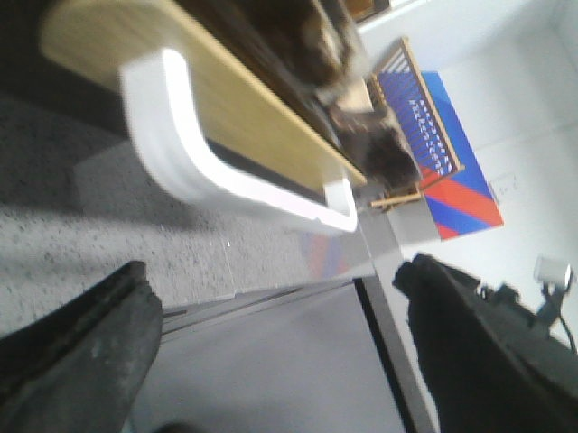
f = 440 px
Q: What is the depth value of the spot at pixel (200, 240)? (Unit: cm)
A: 36.6 cm.
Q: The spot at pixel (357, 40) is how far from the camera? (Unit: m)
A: 0.121 m.
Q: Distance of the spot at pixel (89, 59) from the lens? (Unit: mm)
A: 90 mm.
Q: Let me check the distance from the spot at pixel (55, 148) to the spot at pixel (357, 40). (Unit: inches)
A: 8.1 in.
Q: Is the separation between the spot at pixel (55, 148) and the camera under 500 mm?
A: Yes.
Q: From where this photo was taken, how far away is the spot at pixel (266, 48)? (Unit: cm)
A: 10.3 cm.
